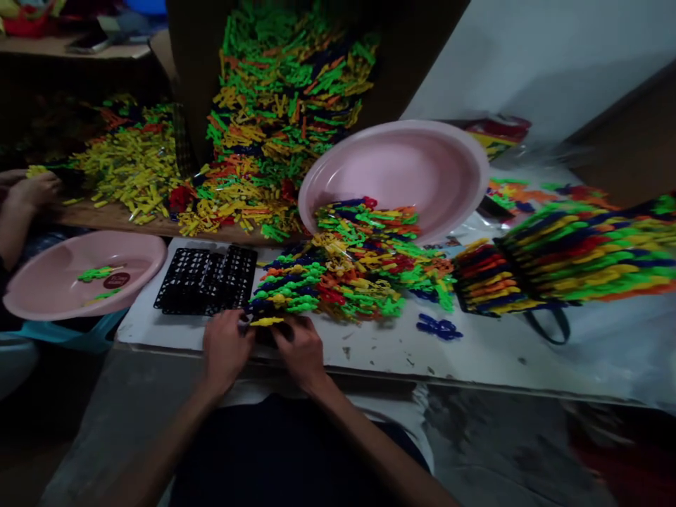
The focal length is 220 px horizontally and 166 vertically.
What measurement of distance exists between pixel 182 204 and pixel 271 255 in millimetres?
305

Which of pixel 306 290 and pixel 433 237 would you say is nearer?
pixel 306 290

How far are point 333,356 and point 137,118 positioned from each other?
3.596 ft

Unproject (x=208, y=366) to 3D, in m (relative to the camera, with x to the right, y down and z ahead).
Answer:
(-0.187, 0.225, 0.289)

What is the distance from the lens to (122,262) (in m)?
0.47

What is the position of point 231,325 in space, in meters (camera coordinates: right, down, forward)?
(-0.165, 0.152, 0.321)

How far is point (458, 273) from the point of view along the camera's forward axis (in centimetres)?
63.3

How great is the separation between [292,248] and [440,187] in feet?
1.24

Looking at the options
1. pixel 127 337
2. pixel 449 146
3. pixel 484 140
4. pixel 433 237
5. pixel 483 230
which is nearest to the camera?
pixel 127 337

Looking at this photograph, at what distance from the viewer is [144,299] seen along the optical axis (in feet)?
1.17

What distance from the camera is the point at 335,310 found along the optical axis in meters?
0.47

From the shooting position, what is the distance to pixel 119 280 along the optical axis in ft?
1.50

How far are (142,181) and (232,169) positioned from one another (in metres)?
0.26

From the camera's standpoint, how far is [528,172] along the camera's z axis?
3.569 feet

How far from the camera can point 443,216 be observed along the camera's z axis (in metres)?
0.59

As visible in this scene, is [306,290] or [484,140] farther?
[484,140]

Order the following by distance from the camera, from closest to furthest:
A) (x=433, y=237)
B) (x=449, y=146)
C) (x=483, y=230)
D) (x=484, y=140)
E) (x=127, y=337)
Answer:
(x=127, y=337), (x=449, y=146), (x=433, y=237), (x=483, y=230), (x=484, y=140)

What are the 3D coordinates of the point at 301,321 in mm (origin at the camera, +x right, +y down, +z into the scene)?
(-63, 152, 376)

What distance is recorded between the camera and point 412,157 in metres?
0.55

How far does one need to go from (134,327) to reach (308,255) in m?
0.40

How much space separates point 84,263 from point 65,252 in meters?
0.08

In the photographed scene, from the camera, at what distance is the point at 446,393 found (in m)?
1.00

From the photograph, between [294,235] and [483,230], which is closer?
[294,235]
